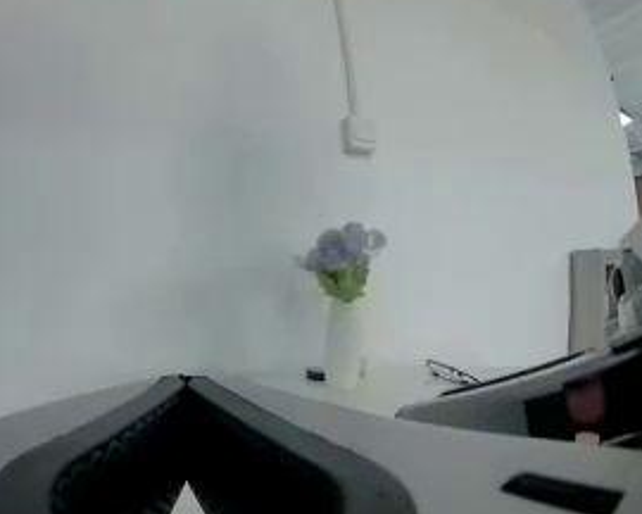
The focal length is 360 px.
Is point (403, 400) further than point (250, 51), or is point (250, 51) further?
point (250, 51)

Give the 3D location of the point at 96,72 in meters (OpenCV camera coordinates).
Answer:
(-0.492, -0.426, 0.637)

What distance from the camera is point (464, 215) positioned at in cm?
112.5

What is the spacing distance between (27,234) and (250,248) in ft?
1.642

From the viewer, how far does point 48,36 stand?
22.66 inches

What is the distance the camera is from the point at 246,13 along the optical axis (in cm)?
81.7

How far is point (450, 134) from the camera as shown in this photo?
1.117 m

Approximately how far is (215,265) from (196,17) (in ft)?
2.088

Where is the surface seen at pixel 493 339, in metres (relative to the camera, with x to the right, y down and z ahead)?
(0.546, 0.259, 1.176)

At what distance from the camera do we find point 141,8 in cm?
68.4

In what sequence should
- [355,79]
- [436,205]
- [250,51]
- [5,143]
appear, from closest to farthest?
[5,143] < [250,51] < [355,79] < [436,205]

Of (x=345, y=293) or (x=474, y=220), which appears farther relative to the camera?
(x=474, y=220)

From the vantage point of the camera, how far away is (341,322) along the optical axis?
0.754 metres

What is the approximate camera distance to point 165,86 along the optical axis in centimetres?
71.6

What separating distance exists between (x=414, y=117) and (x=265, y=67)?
18.54 inches

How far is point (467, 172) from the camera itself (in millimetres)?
1140

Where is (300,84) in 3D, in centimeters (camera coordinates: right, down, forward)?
(-3.2, -44.3, 88.1)

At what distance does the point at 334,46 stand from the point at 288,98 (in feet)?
0.785

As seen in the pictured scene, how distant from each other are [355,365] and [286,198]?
39.8cm

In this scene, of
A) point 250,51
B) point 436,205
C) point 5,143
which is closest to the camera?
point 5,143

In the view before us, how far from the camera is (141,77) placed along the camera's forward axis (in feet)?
2.258

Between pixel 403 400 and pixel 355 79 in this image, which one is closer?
pixel 403 400

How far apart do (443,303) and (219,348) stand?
2.093 ft
